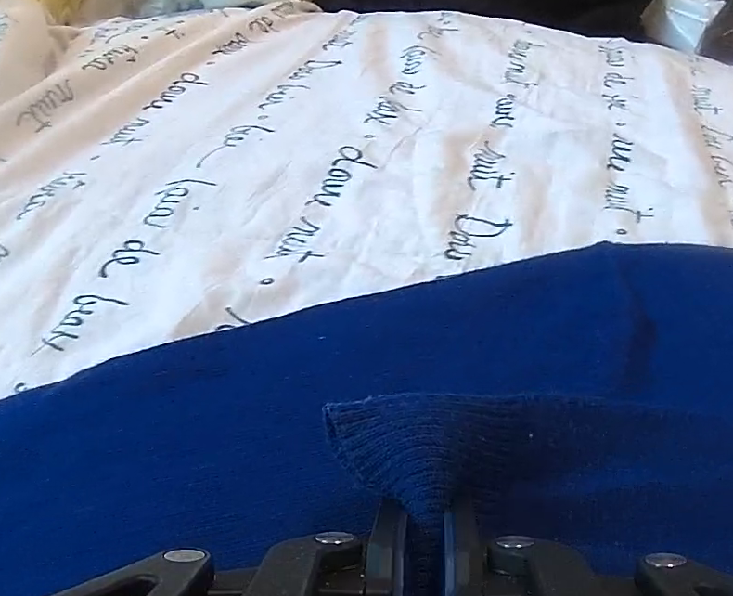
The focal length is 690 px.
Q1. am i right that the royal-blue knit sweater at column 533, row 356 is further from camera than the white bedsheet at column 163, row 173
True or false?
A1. false

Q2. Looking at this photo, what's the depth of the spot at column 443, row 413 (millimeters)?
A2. approximately 163 mm

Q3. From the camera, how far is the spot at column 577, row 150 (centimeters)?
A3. approximately 33.4 cm

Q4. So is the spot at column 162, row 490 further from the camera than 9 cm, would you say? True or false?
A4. true

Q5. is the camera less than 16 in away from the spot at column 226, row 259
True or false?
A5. true

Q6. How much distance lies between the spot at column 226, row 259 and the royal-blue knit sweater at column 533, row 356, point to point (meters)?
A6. approximately 0.123 m

